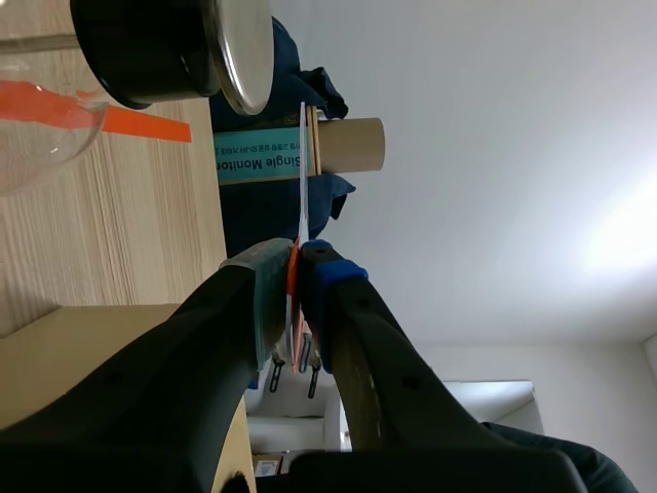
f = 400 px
[INFO] estimated depth of the spot at pixel (292, 87): 0.522 meters.
[INFO] deeper object, the spot at pixel (586, 410) vs the spot at pixel (429, 221): The spot at pixel (586, 410).
[INFO] the spot at pixel (379, 373) distance from lens: 0.068 meters.
[INFO] real distance the spot at pixel (586, 410) to the spot at pixel (292, 87): 2.440 meters.
[INFO] the spot at pixel (443, 325) z-depth: 2.127 meters.
[INFO] the spot at pixel (391, 84) distance from lens: 1.007 meters.
